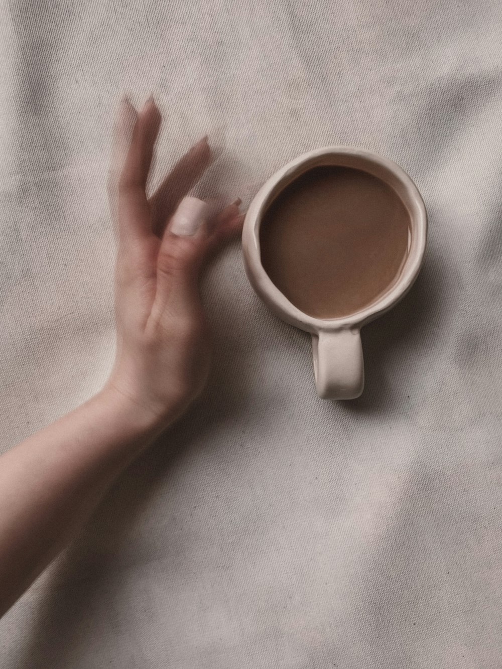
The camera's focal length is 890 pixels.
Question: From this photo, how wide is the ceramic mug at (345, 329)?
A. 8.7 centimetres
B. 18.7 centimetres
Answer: A

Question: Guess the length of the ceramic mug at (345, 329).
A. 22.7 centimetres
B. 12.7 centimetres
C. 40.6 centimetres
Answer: B

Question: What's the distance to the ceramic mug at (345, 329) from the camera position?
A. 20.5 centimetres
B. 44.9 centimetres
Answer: B

